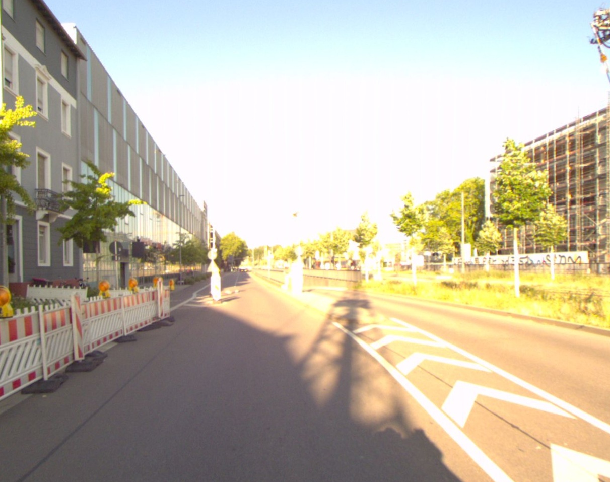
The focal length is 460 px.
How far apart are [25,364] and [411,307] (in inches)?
571

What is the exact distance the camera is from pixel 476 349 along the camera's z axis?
8926 mm

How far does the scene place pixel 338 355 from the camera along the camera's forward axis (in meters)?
8.50

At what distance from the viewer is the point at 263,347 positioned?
959 centimetres

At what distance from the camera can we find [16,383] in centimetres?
514

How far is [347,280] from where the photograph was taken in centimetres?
4167

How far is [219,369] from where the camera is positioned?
736cm

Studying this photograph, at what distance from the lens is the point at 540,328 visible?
11482mm

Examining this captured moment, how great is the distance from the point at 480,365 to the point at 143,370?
5.53m

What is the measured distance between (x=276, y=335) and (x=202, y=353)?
267 centimetres

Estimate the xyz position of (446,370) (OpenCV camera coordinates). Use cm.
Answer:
(213, 202, 722)

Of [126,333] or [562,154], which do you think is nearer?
[126,333]

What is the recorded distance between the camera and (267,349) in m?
9.31

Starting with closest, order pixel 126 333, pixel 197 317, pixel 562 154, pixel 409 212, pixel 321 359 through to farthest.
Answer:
pixel 321 359 → pixel 126 333 → pixel 197 317 → pixel 409 212 → pixel 562 154

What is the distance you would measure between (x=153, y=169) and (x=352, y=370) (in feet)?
168

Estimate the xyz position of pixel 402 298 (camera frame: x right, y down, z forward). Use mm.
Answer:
(4533, 2816, 22401)

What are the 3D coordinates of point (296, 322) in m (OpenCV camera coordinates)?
(-0.32, 2.49, 13.87)

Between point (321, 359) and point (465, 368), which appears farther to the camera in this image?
point (321, 359)

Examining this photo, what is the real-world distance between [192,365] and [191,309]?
1170cm

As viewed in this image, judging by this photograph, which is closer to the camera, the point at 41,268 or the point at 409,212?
the point at 41,268

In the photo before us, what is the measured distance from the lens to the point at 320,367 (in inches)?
295

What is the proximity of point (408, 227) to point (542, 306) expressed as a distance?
40.6ft

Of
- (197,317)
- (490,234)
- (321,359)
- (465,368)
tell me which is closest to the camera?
(465,368)
